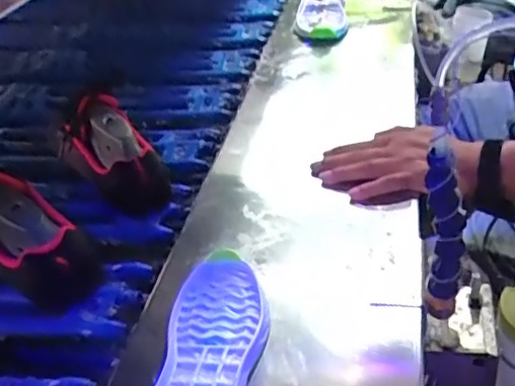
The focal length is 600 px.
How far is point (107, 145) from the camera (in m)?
0.652
